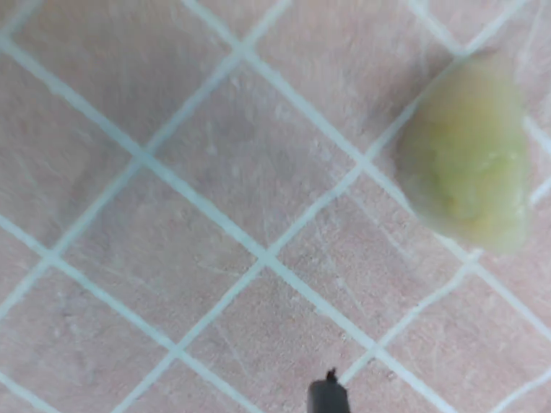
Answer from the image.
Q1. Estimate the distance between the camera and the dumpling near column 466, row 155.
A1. Around 17 centimetres.

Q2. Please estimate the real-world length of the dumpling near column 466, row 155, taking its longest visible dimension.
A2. Around 5 centimetres.

